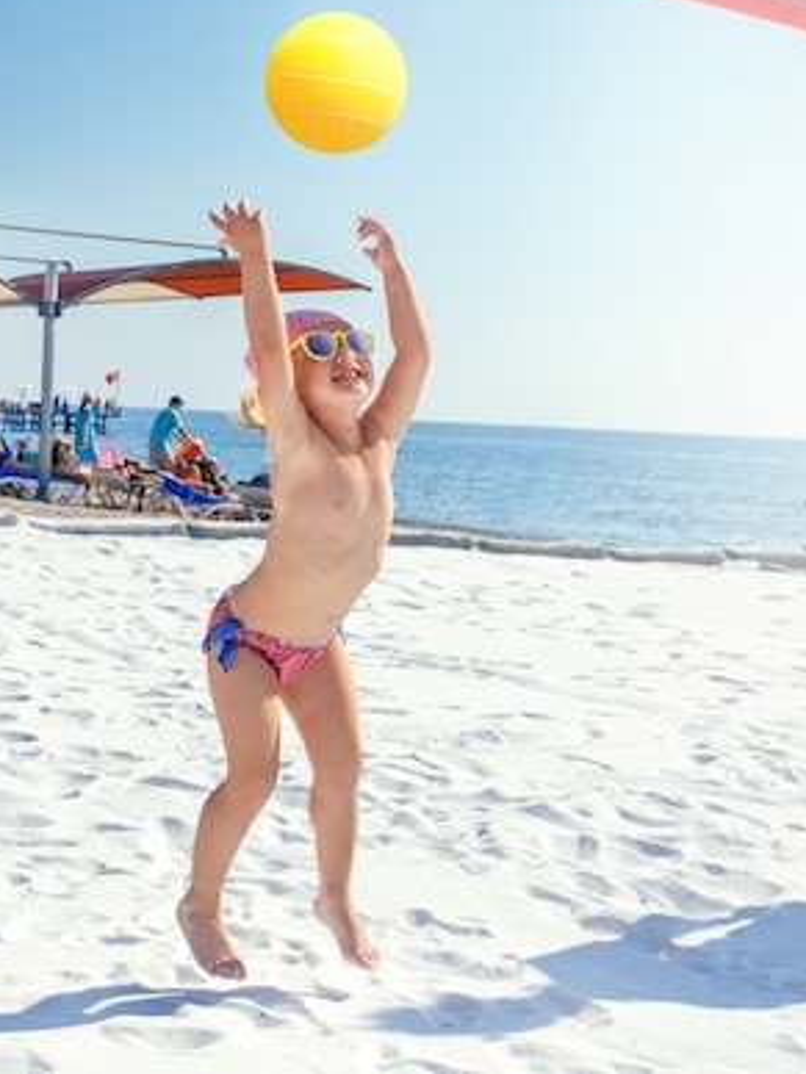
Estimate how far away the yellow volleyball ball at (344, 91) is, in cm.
288.9
